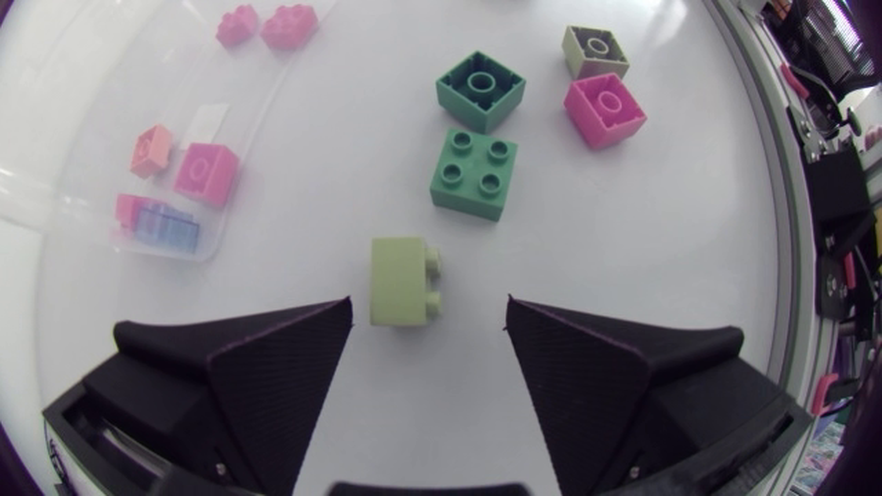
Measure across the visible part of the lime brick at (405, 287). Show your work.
True size ≈ 3.1 cm
Endpoints: (405, 237), (405, 325)
Size in the image = 325 - 237 = 88 px
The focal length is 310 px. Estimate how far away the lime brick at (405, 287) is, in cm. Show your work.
Distance = focal length * true size / size in the image = 310 * 3.1 / 88 = 10.9 cm
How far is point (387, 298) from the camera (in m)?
0.10
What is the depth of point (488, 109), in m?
0.14
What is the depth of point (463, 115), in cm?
14.5
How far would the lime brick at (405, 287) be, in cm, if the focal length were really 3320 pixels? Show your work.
Distance = focal length * true size / size in the image = 3320 * 3.1 / 88 = 117.0 cm
